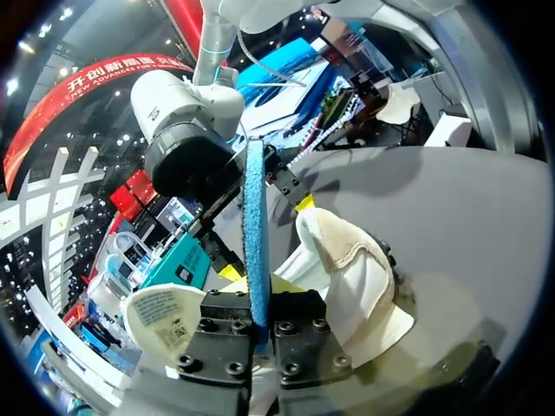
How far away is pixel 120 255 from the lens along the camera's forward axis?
411.1 cm

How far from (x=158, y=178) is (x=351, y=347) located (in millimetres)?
201

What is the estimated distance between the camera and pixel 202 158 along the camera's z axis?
146 mm

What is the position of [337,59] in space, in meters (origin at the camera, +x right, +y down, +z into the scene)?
(1.724, -3.835, 3.364)

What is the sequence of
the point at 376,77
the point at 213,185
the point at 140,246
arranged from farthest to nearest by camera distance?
1. the point at 140,246
2. the point at 376,77
3. the point at 213,185

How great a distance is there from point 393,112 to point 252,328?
198.8 cm

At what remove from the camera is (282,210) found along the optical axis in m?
0.53

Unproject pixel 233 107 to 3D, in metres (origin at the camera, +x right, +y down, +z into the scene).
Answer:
(-0.068, -0.182, 0.296)

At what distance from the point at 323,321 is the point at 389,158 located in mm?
343

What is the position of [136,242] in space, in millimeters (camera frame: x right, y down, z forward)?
(-4452, 1154, 4813)

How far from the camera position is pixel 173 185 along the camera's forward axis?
0.14m

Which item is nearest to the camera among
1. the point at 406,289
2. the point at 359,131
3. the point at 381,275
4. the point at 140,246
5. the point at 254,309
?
the point at 254,309

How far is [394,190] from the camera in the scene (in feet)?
0.75

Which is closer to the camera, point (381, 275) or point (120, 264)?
point (381, 275)

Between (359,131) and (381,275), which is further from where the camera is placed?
(359,131)

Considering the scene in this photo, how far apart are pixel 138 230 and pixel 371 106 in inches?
303.57

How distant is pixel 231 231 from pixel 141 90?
66.3 cm

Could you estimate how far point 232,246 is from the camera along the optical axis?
2.005ft

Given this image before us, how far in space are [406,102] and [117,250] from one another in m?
7.09

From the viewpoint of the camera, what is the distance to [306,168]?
686 mm

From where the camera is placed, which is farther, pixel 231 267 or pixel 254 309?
pixel 231 267

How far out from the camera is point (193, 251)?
593mm

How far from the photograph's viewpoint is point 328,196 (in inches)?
15.02
